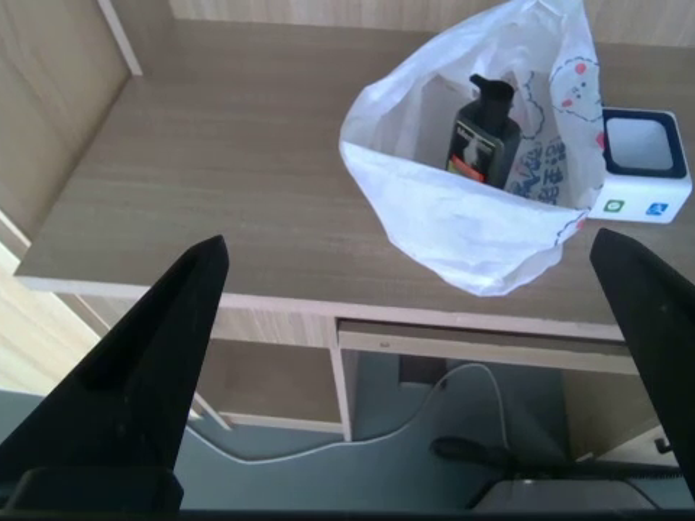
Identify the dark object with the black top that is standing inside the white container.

It is a dark pump bottle with a black pump top.

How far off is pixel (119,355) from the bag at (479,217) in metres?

0.363

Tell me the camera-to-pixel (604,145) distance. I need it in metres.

0.494

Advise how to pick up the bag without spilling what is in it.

Gather the open top edges together and lift it slowly upright so the contents don't tip out.

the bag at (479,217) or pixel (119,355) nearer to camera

pixel (119,355)

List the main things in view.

In view are a wooden desk with shelving below, a white plastic bag holding a dark pump bottle, a small white device with a black-framed top, a pale cable, a grey floor and two black gripper fingers.

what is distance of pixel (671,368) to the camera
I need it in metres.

0.094

